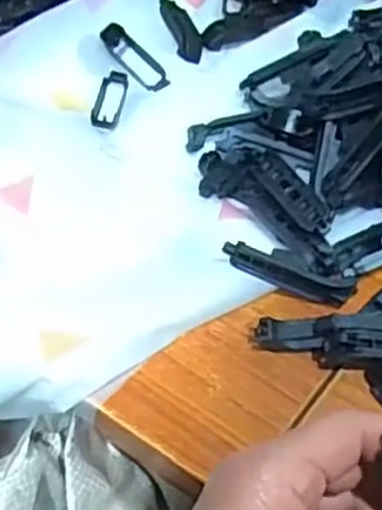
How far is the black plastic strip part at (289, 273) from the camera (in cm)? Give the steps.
Endpoints: (223, 247), (349, 296)
True size ≈ 7.6 cm
Size in the image = sqrt((349 - 223)^2 + (296 - 247)^2) = 135 px
Focal length ≈ 760 px
Distance from the camera = focal length * true size / size in the image = 760 * 7.6 / 135 = 42.8 cm
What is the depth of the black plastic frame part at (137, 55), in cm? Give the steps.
Endpoints: (104, 28), (163, 88)
True size ≈ 5.6 cm
Size in the image = sqrt((163 - 104)^2 + (88 - 28)^2) = 84 px
Distance from the camera = focal length * true size / size in the image = 760 * 5.6 / 84 = 50.7 cm
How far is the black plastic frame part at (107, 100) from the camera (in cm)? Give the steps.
Endpoints: (119, 71), (100, 128)
True size ≈ 4.0 cm
Size in the image = sqrt((119 - 100)^2 + (128 - 71)^2) = 60 px
Distance from the camera = focal length * true size / size in the image = 760 * 4.0 / 60 = 50.7 cm
